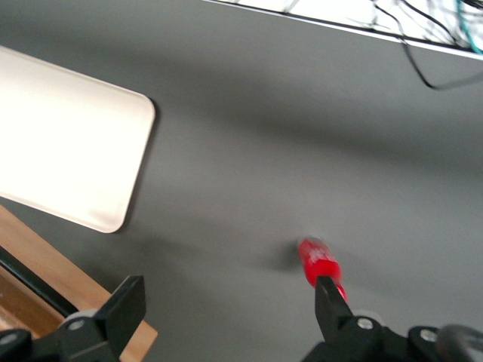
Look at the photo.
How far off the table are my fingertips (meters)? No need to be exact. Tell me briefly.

The drop is 0.39 metres.

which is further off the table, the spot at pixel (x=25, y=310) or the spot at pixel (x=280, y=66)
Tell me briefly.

The spot at pixel (x=25, y=310) is higher.

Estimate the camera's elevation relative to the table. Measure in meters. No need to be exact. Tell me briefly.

The camera is at 0.54 metres.

